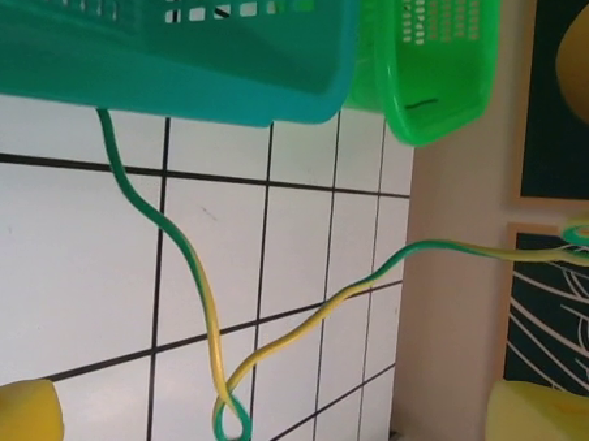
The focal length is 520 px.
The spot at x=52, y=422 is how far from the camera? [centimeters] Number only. 9.1
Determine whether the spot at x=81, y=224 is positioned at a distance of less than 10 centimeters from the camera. no
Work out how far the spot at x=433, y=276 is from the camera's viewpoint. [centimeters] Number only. 65.8
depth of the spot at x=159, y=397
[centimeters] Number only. 29.4
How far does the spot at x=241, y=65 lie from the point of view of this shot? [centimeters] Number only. 22.6
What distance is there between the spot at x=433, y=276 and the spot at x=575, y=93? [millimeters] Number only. 263
